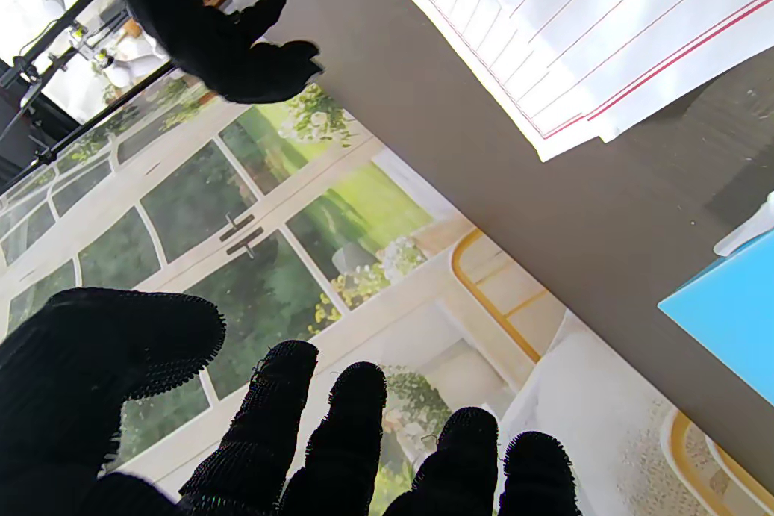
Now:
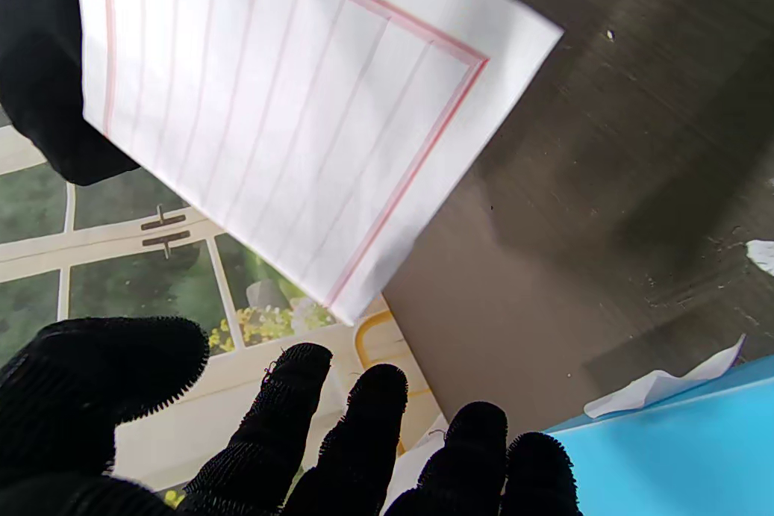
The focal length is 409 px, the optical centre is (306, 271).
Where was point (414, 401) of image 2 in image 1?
[533, 307]
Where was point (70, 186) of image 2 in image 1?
[150, 227]
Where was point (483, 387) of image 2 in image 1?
[602, 268]
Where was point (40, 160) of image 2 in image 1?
[118, 216]
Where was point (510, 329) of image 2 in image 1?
[611, 200]
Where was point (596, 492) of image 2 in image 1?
[753, 327]
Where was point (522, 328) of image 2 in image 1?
[623, 195]
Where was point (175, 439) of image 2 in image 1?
[320, 409]
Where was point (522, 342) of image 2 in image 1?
[628, 209]
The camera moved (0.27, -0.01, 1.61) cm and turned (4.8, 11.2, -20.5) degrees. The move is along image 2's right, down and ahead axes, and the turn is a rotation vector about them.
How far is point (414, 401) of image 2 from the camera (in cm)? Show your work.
Match in image 1: (533, 307)
Lens distortion: small
With the camera's turn undone = (533, 307) rotated by (-4.8, -11.2, 20.5) degrees = (412, 396)
Shift in y = 396 - 401 = -5 px, too small to triangulate
Depth by eye ≈ 50.1 cm
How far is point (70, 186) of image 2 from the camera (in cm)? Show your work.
Match in image 1: (150, 227)
Lens distortion: small
With the camera's turn undone = (150, 227) rotated by (-4.8, -11.2, 20.5) degrees = (76, 187)
Shift in x = 76 - 70 = 6 px, too small to triangulate
Depth by eye ≈ 68.7 cm
